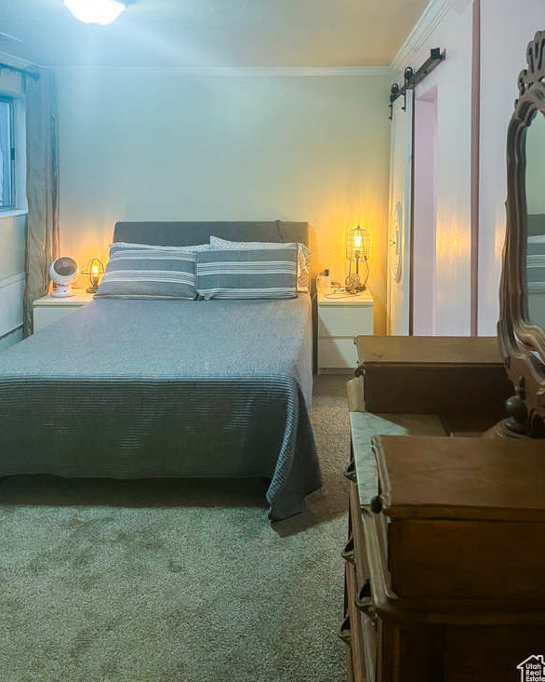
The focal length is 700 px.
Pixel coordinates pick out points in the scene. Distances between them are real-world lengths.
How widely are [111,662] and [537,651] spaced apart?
1.38 m

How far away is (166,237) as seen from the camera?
511cm

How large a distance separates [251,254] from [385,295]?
1.17m

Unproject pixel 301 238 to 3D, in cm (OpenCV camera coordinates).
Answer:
(21, -74, 508)

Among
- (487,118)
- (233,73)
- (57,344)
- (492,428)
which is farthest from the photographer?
(233,73)

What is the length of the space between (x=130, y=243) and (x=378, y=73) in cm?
215

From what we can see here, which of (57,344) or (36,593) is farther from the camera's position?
(57,344)

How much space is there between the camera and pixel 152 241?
511cm

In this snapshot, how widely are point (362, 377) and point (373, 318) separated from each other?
329cm

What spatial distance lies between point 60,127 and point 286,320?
2521 mm

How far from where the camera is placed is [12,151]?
5169mm

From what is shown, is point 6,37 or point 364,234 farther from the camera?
point 364,234

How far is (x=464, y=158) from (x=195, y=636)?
1.95 m

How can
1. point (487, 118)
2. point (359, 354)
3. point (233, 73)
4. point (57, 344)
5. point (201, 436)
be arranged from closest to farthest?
point (359, 354)
point (487, 118)
point (201, 436)
point (57, 344)
point (233, 73)

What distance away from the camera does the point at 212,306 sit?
4.38 metres

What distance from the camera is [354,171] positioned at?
5.15 meters

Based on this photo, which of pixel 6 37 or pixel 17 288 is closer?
pixel 6 37

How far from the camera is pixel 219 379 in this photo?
2858 mm

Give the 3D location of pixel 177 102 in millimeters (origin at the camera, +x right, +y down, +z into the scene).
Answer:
(-694, -1733, 5109)

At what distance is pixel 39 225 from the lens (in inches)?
200

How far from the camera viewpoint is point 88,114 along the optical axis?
5.14 meters

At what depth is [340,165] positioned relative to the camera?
16.9 ft

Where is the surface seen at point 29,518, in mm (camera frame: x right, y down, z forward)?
(-955, 697, 2763)
